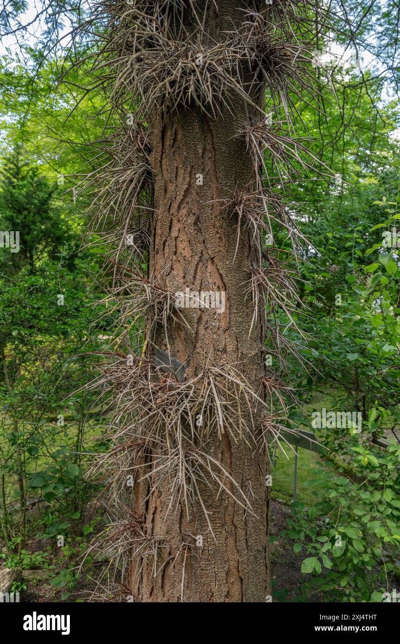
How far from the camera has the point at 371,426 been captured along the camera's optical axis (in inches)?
75.9

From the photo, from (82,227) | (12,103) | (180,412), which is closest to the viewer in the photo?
(180,412)

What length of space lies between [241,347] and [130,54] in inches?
46.6

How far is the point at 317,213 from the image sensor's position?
177 inches

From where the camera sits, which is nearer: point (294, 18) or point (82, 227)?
point (294, 18)

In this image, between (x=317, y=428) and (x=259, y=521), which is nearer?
(x=259, y=521)

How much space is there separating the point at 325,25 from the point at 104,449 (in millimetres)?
2966

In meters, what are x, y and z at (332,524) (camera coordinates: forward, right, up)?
(2.14, 0.73, -1.11)

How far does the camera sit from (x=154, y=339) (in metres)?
1.44

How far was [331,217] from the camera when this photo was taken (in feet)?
17.1

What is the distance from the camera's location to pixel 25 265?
549cm

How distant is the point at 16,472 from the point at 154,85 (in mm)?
2910

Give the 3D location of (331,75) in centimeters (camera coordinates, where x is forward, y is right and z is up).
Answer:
(159, 54, 101)

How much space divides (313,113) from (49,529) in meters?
5.95

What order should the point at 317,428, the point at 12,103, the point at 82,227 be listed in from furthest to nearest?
the point at 12,103 → the point at 82,227 → the point at 317,428

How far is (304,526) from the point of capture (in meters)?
2.16

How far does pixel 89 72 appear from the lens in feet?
5.03

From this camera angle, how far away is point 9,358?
3.28 meters

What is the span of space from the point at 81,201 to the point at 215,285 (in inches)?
196

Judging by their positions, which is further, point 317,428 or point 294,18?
point 317,428

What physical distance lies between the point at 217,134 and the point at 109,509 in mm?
1531

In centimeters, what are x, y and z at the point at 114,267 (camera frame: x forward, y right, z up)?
(153, -34, 21)

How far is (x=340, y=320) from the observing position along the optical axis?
126 inches
